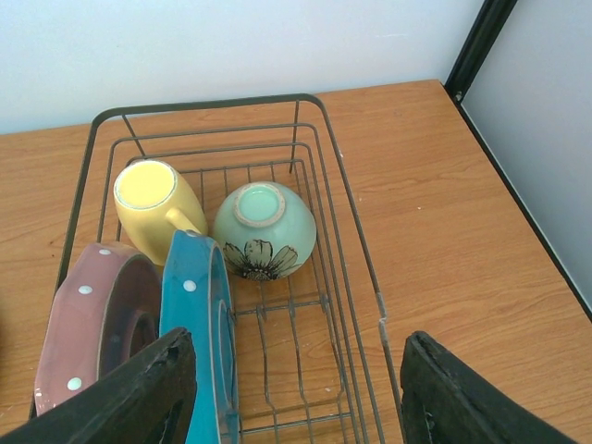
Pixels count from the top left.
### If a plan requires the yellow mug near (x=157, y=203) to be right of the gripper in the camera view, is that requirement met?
no

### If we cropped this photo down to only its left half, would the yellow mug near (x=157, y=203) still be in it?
yes

